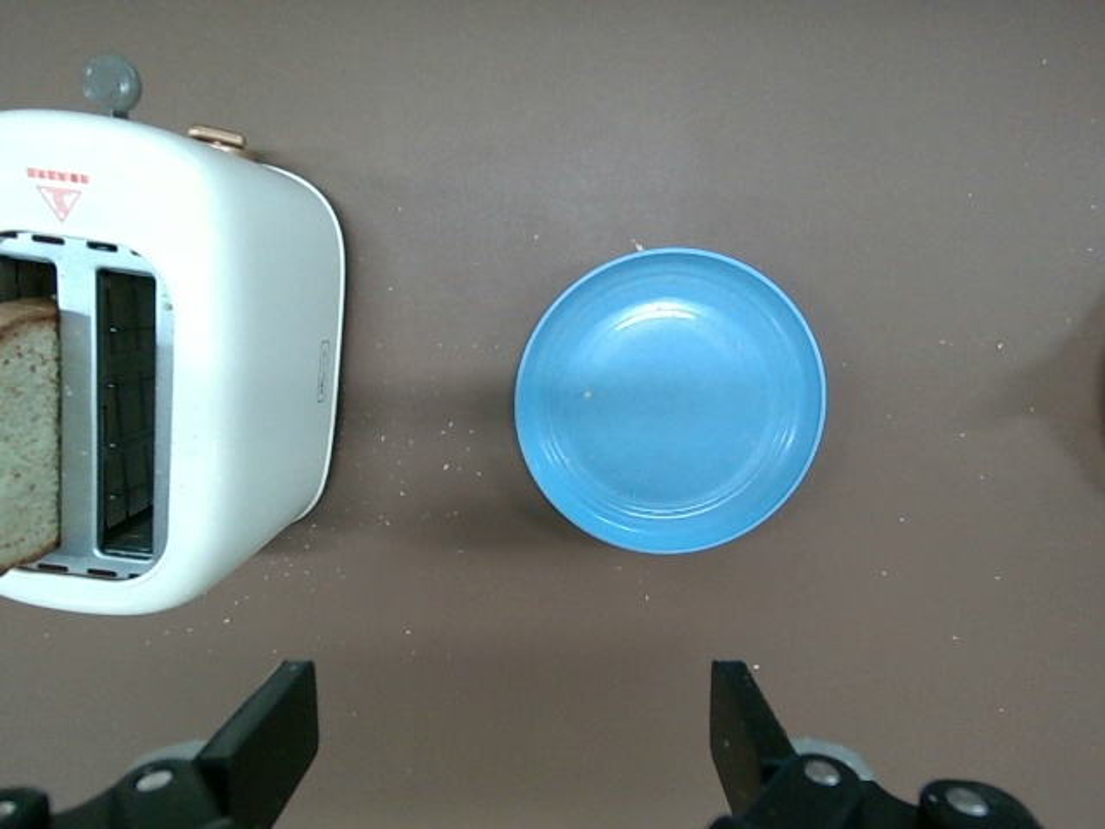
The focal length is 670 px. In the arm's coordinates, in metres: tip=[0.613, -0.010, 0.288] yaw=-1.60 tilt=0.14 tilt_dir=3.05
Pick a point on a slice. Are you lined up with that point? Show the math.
Slice: pixel (28, 320)
Going straight down, the gripper lands at: (545, 421)
Offset right in the picture ≈ -0.203 m
Offset up in the picture ≈ 0.082 m
Picture right, in the arm's axes = (cos(yaw), sin(yaw)) = (cos(-1.60), sin(-1.60)) = (-0.029, -1.000)
Picture up, in the arm's axes = (-sin(yaw), cos(yaw)) = (1.000, -0.029)
Move = offset right × picture right + offset up × picture up = -0.203 × (-0.029, -1.000) + 0.082 × (1.000, -0.029) = (0.088, 0.201) m
New position = tip + move = (0.613, -0.010) + (0.088, 0.201) = (0.701, 0.191) m
Length of the move = √(0.088² + 0.201²) = 0.219 m
Lined up (within 0.02 m)? 0.219 ≥ 0.02, so no
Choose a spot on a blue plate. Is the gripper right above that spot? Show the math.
Blue plate: pixel (669, 392)
Going straight down, the gripper lands at: (545, 421)
Offset right in the picture ≈ 0.082 m
Offset up in the picture ≈ 0.016 m
Picture right, in the arm's axes = (cos(yaw), sin(yaw)) = (cos(-1.60), sin(-1.60)) = (-0.029, -1.000)
Picture up, in the arm's axes = (-sin(yaw), cos(yaw)) = (1.000, -0.029)
Move = offset right × picture right + offset up × picture up = 0.082 × (-0.029, -1.000) + 0.016 × (1.000, -0.029) = (0.014, -0.082) m
New position = tip + move = (0.613, -0.010) + (0.014, -0.082) = (0.627, -0.092) m
Length of the move = √(0.014² + (-0.082)²) = 0.083 m
Lined up (within 0.02 m)? 0.083 ≥ 0.02, so no
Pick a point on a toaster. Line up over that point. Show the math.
Toaster: pixel (190, 258)
Going straight down, the gripper lands at: (545, 421)
Offset right in the picture ≈ -0.142 m
Offset up in the picture ≈ 0.106 m
Picture right, in the arm's axes = (cos(yaw), sin(yaw)) = (cos(-1.60), sin(-1.60)) = (-0.029, -1.000)
Picture up, in the arm's axes = (-sin(yaw), cos(yaw)) = (1.000, -0.029)
Move = offset right × picture right + offset up × picture up = -0.142 × (-0.029, -1.000) + 0.106 × (1.000, -0.029) = (0.110, 0.139) m
New position = tip + move = (0.613, -0.010) + (0.110, 0.139) = (0.723, 0.129) m
Length of the move = √(0.110² + 0.139²) = 0.177 m
Already lined up (within 0.02 m)? 0.177 ≥ 0.02, so no
